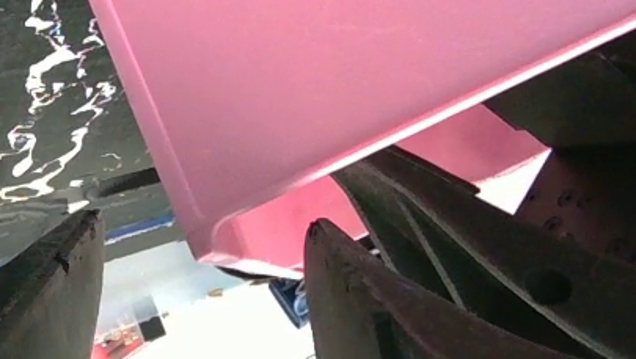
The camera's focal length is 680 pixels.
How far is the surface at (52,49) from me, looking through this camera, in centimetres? That's 17.7 centimetres.
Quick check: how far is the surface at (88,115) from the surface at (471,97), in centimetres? Best guess: 14.9 centimetres.
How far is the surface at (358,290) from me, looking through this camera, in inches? About 3.9 inches.
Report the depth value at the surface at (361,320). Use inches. Its depth is about 3.7 inches.
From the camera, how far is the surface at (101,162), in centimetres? Approximately 27.4 centimetres.
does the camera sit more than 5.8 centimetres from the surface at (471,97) yes
